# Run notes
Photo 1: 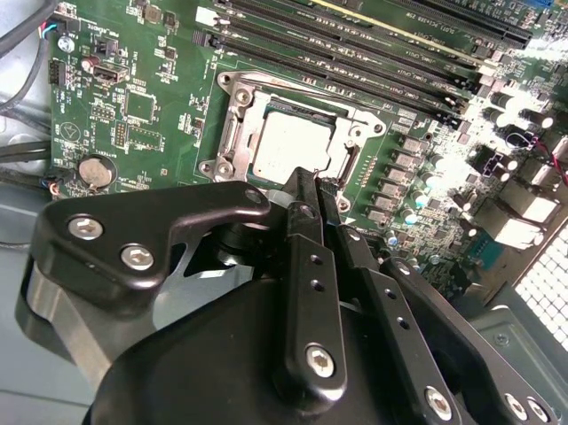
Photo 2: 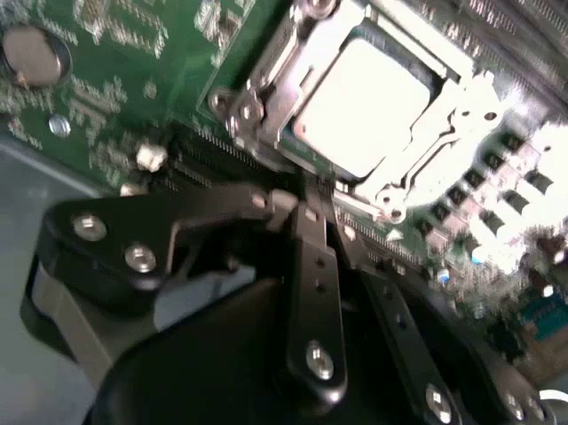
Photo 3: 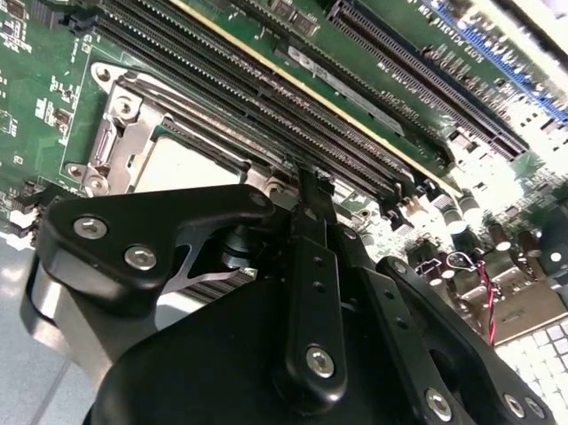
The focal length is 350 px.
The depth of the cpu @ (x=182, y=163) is 5.9 inches.
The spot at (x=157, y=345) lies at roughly 2.4 inches from the camera.
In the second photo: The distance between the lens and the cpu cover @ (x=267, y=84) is 5.2 inches.
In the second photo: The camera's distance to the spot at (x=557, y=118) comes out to 5.6 inches.
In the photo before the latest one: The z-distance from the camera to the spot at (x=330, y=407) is 2.4 inches.
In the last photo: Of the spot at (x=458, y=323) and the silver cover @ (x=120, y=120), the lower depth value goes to the spot at (x=458, y=323).
